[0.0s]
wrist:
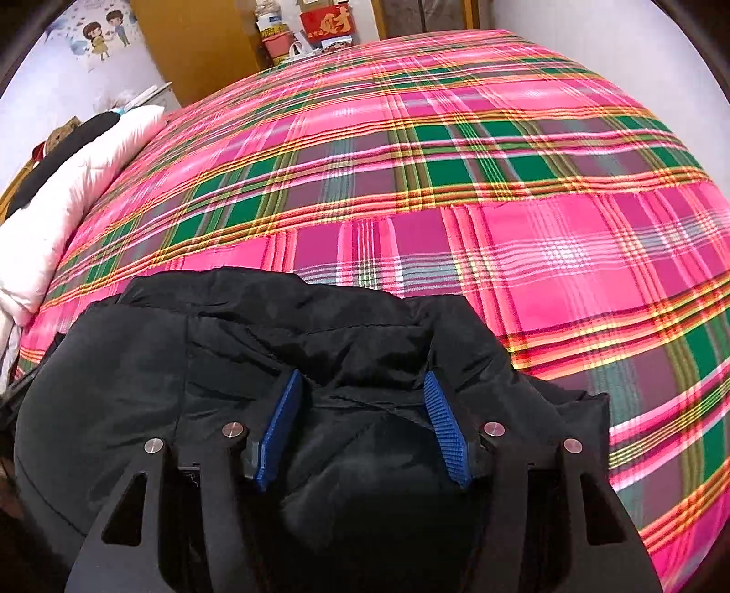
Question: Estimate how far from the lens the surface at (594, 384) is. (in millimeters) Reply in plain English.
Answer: Its depth is about 109 mm.

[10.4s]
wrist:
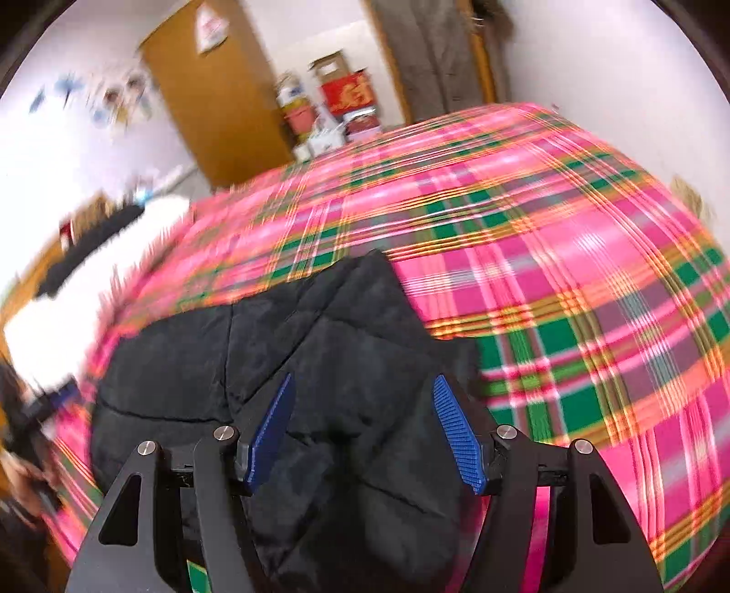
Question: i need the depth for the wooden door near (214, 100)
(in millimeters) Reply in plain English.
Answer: It's 1490 mm away.

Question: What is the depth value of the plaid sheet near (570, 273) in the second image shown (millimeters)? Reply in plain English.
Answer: Roughly 247 mm.

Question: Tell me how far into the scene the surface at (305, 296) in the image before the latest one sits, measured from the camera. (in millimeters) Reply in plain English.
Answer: It's 142 mm away.

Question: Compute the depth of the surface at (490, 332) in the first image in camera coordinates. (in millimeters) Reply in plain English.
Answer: Its depth is about 131 mm.

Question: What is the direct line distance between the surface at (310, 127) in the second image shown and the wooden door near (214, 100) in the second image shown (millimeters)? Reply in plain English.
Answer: About 851 mm.

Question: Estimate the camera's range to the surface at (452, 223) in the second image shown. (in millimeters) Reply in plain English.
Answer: I'd estimate 385 mm.

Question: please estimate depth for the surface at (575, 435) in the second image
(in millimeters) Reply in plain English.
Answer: It's roughly 159 mm from the lens.

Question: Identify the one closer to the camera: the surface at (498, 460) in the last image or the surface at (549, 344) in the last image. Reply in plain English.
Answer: It's the surface at (498, 460) in the last image.

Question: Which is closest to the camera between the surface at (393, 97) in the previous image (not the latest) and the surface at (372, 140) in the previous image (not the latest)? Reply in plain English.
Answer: Closer: the surface at (372, 140) in the previous image (not the latest)

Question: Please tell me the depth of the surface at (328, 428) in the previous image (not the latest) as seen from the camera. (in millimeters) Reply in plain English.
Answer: Looks like 108 mm.

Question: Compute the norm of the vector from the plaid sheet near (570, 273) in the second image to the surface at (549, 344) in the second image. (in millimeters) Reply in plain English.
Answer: Approximately 95 mm.

